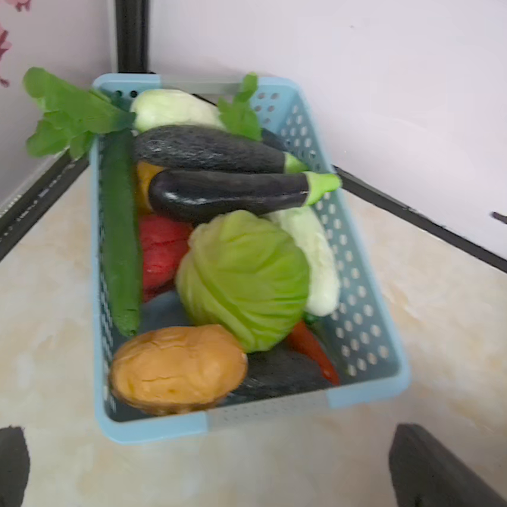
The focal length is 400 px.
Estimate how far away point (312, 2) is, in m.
0.389
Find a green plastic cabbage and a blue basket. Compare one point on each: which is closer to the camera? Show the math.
Green plastic cabbage: pixel (244, 269), depth: about 27.0 cm
Blue basket: pixel (359, 334), depth: about 31.3 cm
Comparison: 27.0 < 31.3
Answer: green plastic cabbage
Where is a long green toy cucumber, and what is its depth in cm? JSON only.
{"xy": [121, 259], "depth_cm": 27.6}
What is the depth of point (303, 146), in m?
0.397
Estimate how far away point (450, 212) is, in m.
0.467
